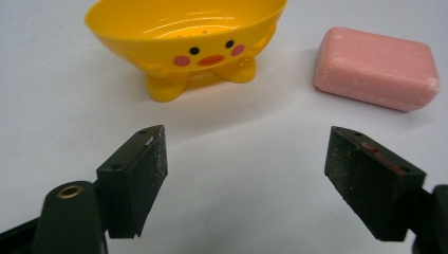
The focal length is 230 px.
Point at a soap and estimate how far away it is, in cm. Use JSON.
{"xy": [376, 69], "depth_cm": 15.5}
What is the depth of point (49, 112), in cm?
16.1
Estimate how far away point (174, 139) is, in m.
0.15
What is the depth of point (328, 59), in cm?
16.2
